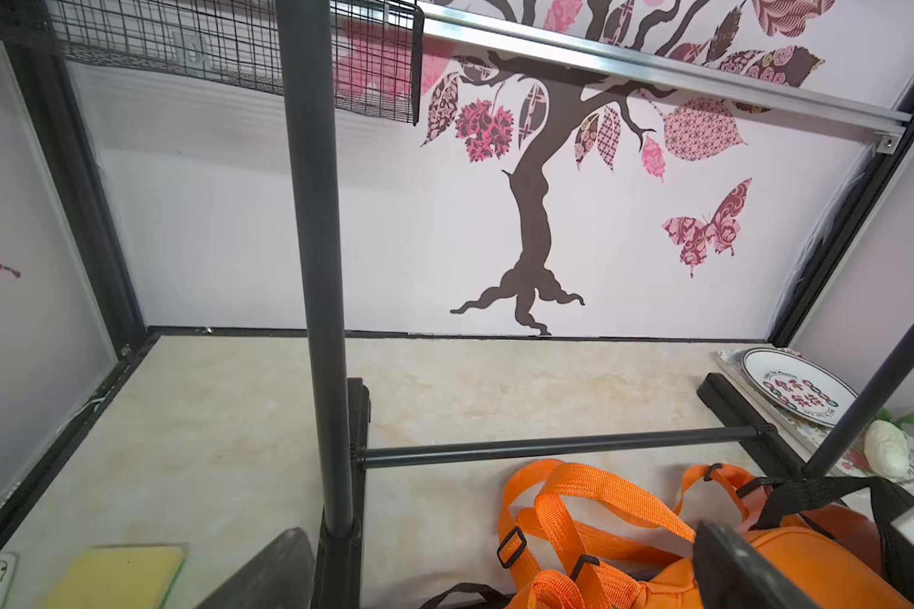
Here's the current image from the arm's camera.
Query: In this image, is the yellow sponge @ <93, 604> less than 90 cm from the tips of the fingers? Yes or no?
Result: Yes.
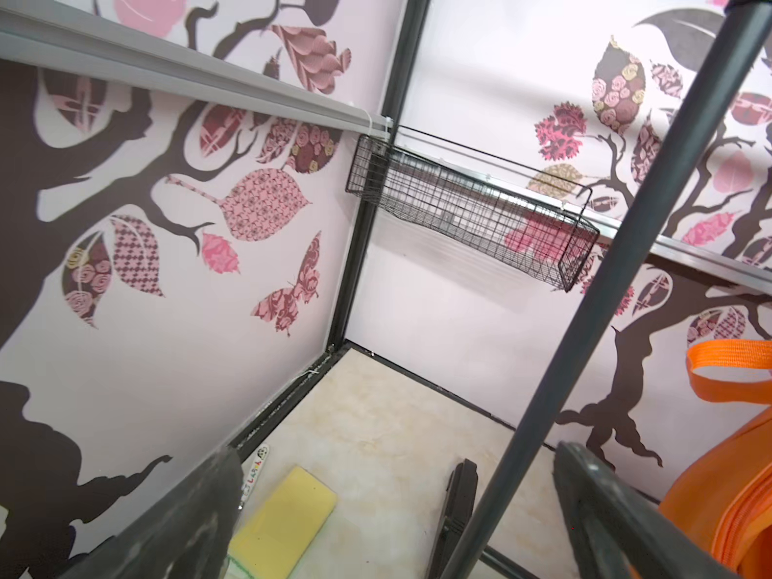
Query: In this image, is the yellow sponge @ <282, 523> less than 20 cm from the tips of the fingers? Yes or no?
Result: No.
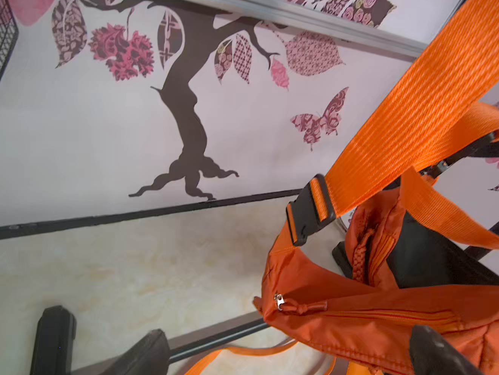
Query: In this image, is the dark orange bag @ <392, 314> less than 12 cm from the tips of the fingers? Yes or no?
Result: No.
